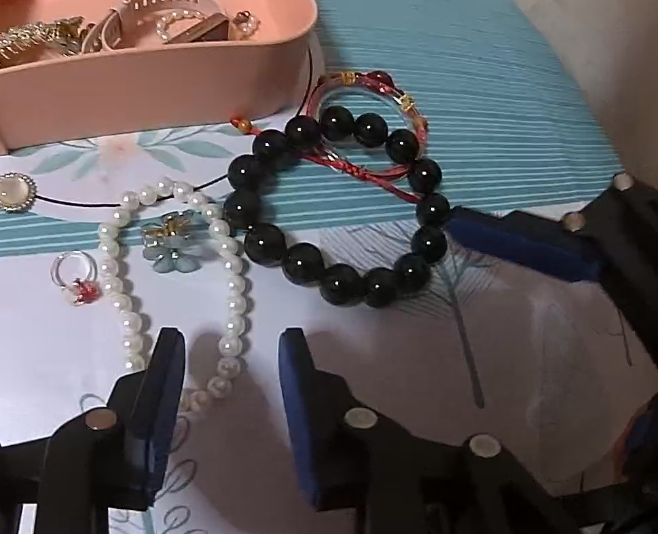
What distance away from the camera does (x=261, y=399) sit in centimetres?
14.4

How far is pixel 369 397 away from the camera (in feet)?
0.512

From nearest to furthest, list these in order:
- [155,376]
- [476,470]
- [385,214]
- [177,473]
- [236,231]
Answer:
[476,470]
[155,376]
[177,473]
[236,231]
[385,214]

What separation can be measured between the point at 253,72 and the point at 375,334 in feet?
0.386

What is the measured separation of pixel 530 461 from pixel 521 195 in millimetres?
140

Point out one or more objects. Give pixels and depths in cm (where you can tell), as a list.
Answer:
- round pearl brooch [12,190]: 13.6 cm
- white pearl necklace [114,268]
- red stone [79,277]: 13.8 cm
- red cord bracelet [373,87]
- blue flower brooch [168,239]: 15.3 cm
- pink tray [135,106]: 15.2 cm

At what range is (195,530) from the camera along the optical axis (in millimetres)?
121

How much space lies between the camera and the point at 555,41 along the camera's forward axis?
31.0 cm

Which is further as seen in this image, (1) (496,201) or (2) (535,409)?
(1) (496,201)

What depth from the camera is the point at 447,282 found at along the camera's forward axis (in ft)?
0.605

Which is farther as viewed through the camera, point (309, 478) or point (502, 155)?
point (502, 155)

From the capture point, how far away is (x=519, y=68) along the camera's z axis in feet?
0.904

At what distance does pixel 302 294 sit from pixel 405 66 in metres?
0.159

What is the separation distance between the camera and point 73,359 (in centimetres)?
12.8

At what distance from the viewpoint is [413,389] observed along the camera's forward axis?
0.162 m

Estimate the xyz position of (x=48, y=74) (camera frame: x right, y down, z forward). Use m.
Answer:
(-0.102, -0.072, 0.118)

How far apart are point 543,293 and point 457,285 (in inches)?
2.26

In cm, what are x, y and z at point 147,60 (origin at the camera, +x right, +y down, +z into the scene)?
(-6.5, -7.7, 13.2)
